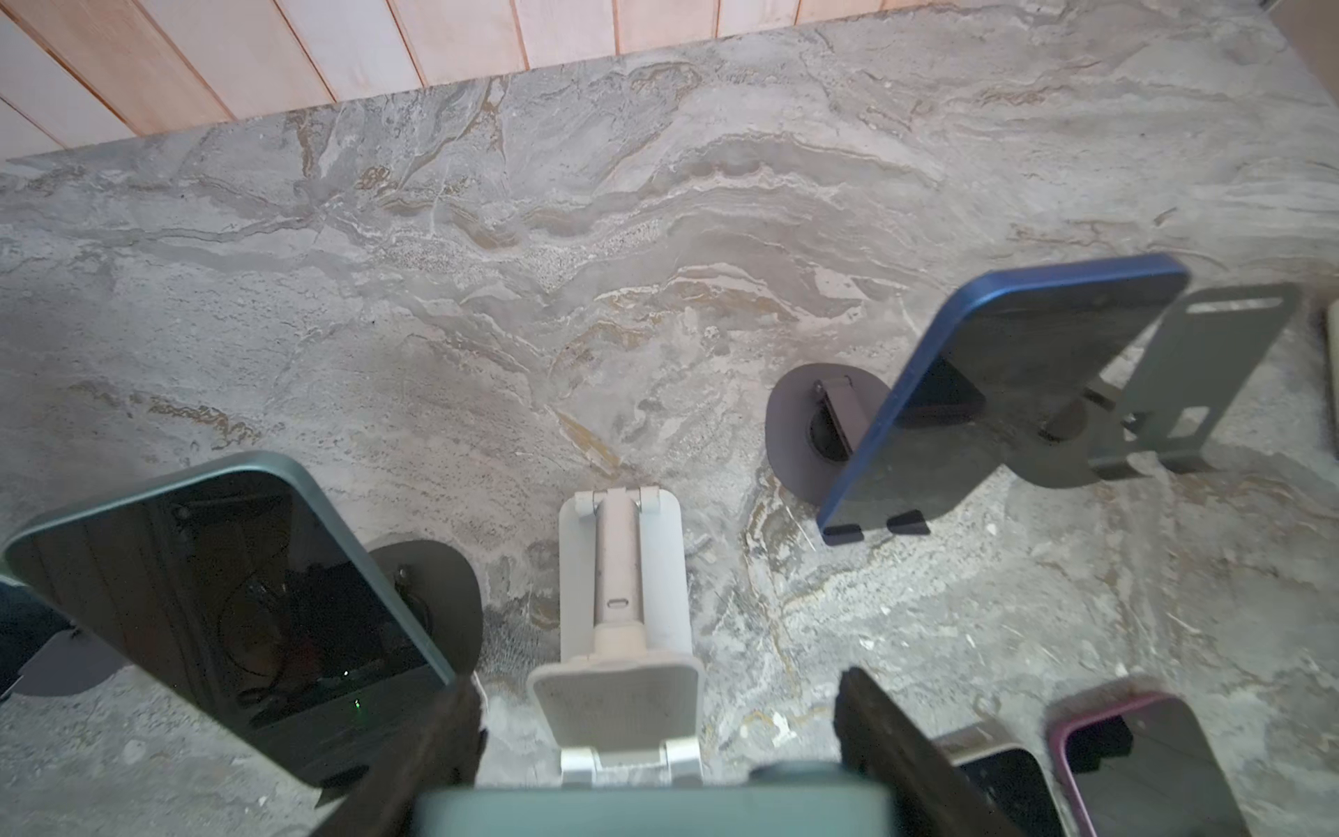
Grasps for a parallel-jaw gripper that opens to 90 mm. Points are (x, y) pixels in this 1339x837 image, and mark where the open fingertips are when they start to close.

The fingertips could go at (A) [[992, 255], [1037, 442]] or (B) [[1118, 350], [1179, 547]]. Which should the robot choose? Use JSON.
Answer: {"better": "A", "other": "finger_hits_object"}

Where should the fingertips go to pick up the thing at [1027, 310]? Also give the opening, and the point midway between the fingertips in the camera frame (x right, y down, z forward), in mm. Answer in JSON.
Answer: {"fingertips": [[882, 359], [1147, 355]], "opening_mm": 86, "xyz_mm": [115, -23, 150]}

